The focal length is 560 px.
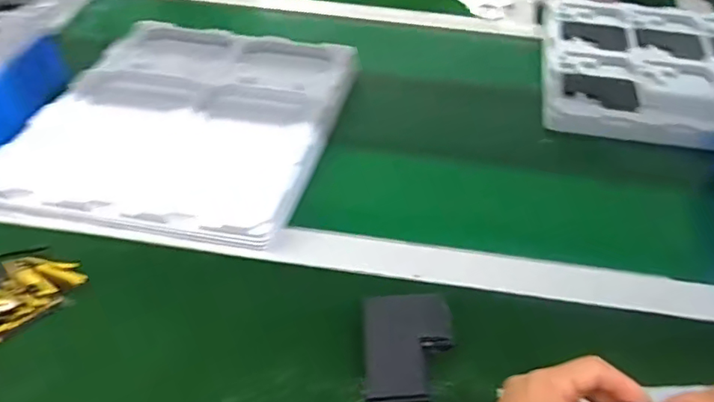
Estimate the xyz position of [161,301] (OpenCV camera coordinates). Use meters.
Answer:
(-0.156, 0.083, 0.472)

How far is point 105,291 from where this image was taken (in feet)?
1.583

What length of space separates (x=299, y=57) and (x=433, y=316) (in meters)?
0.398

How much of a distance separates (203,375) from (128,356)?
0.199 ft

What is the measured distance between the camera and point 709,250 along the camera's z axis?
0.698m

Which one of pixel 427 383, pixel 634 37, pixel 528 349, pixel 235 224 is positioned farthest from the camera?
pixel 634 37

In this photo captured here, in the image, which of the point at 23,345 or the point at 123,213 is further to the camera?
the point at 123,213

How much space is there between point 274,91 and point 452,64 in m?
0.242

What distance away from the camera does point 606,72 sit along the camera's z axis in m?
0.706

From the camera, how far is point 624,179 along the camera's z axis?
25.89 inches

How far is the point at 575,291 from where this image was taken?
476mm

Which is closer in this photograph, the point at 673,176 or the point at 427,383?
the point at 427,383

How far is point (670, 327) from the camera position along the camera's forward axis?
1.472ft

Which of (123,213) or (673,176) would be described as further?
(673,176)

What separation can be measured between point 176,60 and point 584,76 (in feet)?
1.626

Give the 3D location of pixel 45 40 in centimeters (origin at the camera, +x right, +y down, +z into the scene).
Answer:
(-33.6, -17.3, 68.1)

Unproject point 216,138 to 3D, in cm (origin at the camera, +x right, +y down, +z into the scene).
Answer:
(-13.9, -6.1, 59.8)

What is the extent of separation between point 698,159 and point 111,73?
2.218 feet

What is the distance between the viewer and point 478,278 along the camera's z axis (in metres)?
0.484

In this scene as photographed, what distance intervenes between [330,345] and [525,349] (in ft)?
0.532

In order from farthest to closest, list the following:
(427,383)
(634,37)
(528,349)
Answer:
(634,37) > (528,349) > (427,383)

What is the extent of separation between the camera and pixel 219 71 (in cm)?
67.8

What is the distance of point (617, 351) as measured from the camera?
446mm
